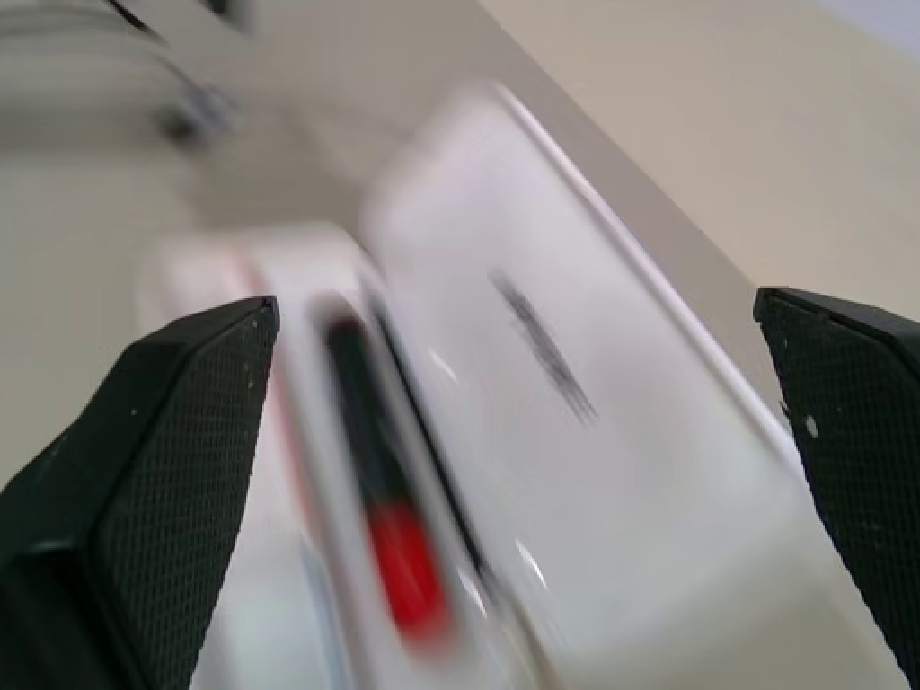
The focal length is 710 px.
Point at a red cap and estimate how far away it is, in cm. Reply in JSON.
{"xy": [414, 592], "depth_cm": 21.4}
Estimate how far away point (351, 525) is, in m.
0.226
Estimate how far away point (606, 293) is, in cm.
20.2
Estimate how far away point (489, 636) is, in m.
0.210
